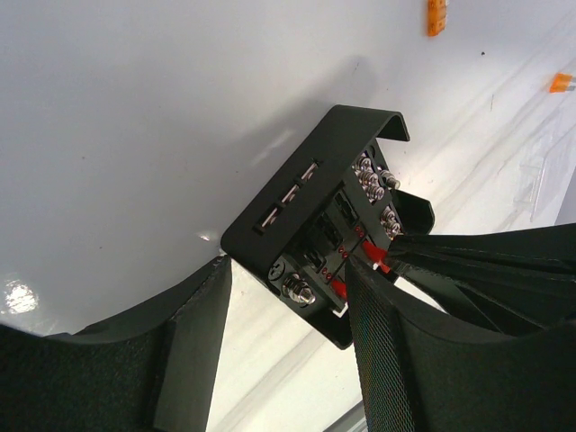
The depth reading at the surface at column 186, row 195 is 13.8 centimetres.
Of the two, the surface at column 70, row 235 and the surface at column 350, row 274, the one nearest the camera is the surface at column 70, row 235.
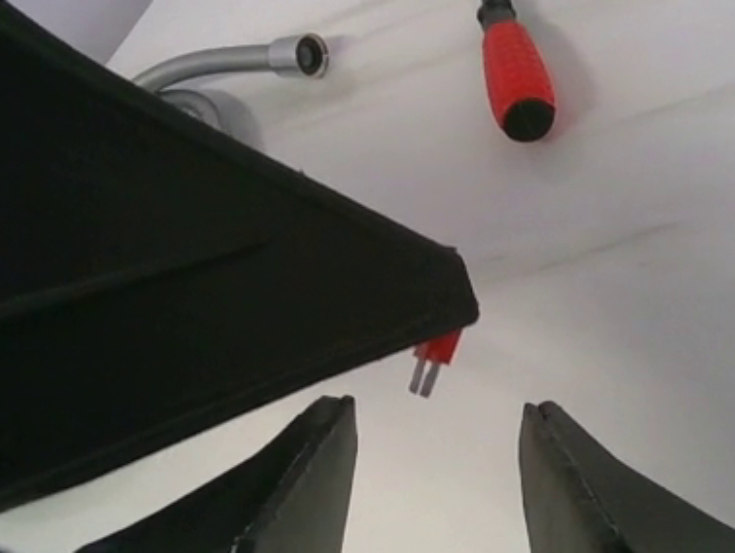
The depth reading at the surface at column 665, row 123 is 24.5 centimetres.
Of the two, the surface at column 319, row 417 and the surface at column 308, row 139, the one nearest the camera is the surface at column 319, row 417.
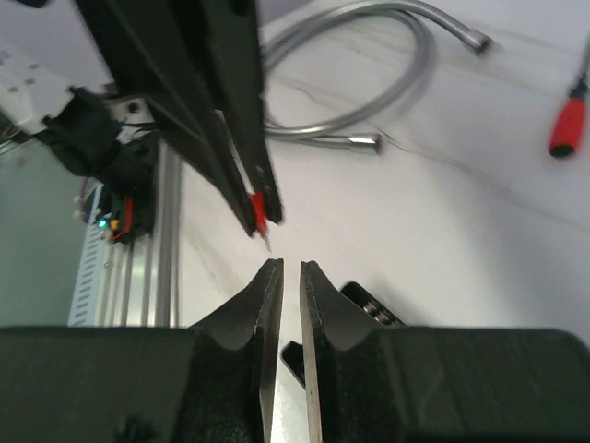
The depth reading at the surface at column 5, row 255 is 58.9 centimetres.
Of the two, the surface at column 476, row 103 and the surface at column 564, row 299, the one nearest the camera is the surface at column 564, row 299.
